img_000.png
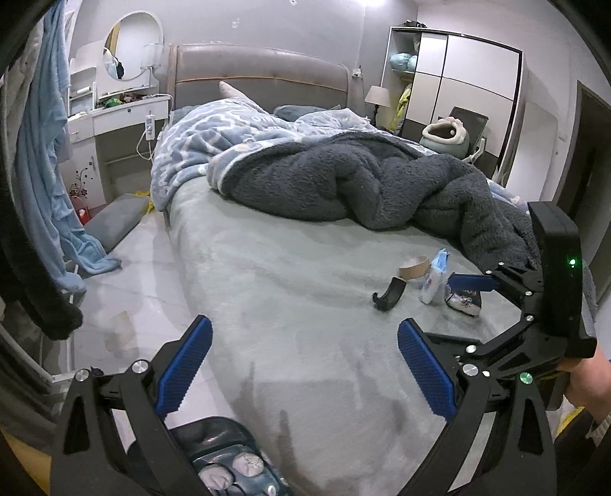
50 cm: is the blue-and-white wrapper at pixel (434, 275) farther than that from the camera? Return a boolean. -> False
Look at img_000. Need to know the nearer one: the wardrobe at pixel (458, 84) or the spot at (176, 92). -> The closer one is the spot at (176, 92).
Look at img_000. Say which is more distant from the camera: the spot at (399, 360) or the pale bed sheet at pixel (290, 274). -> The pale bed sheet at pixel (290, 274), by depth.
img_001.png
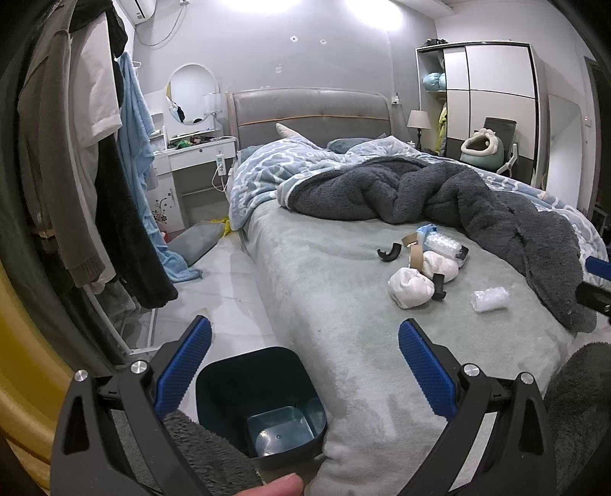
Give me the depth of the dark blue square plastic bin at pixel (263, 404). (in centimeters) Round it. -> Roughly 53 cm from the viewpoint.
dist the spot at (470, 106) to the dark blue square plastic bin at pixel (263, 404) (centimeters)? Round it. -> 279 cm or so.
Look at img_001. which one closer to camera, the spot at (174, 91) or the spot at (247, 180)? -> The spot at (247, 180).
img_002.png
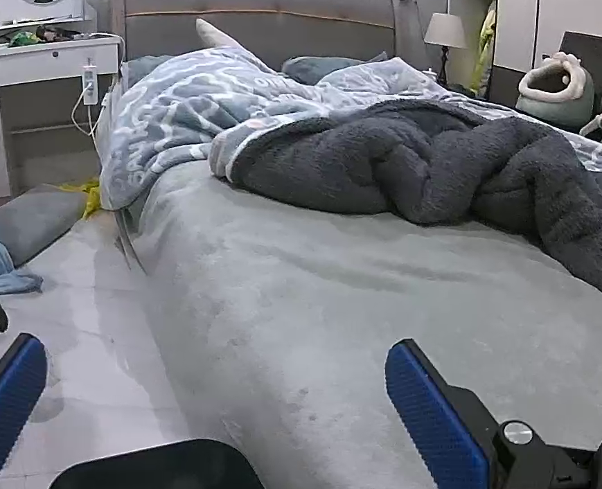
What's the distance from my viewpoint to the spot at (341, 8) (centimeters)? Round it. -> I'd estimate 193 cm.
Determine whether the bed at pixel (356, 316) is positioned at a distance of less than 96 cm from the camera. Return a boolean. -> True
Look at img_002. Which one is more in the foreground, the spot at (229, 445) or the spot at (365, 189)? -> Looks like the spot at (229, 445).
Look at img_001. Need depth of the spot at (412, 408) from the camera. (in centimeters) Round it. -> The spot at (412, 408) sits about 18 cm away.
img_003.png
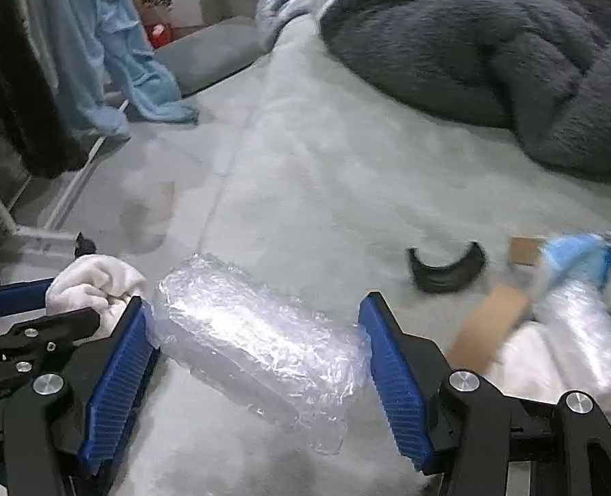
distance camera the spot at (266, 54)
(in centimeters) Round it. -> I'd estimate 140 cm.
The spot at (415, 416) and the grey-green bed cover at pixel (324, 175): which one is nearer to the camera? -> Going with the spot at (415, 416).
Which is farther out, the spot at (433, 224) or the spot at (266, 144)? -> The more distant is the spot at (266, 144).
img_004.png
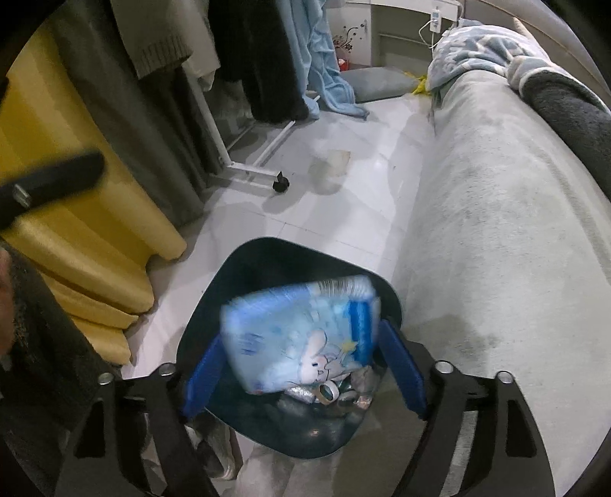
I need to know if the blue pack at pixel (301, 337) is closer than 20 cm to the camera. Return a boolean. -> True
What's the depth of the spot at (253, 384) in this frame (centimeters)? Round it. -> I'd say 9 cm.
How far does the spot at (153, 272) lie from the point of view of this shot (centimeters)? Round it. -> About 62 cm.
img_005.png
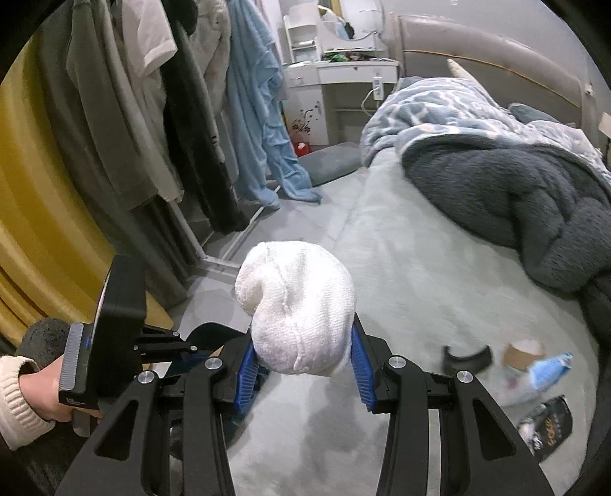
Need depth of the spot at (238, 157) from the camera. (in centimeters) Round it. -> Depth: 96 cm.
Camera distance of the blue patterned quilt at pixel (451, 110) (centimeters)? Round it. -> That's 41 cm.
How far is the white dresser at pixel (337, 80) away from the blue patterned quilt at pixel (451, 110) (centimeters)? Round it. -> 100 cm
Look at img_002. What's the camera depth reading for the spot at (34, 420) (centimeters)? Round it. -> 67 cm from the camera.
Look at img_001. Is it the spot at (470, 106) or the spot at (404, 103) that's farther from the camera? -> The spot at (404, 103), by depth.
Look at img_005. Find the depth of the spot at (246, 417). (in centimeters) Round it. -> It's about 19 cm away.
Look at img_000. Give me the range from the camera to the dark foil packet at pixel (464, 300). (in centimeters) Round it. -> Its depth is about 26 cm.
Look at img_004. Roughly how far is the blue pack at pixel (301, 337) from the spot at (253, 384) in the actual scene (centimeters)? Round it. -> They're about 3 cm apart.
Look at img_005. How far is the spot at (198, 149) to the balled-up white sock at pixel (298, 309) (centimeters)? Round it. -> approx 52 cm
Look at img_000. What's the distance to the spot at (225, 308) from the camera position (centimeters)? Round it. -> The depth is 27 cm.
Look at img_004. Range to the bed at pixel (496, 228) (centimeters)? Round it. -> Roughly 13 cm from the viewpoint.
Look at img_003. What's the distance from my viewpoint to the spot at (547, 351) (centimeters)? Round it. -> 18 cm, roughly.
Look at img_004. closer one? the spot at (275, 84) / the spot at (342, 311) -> The spot at (342, 311) is closest.
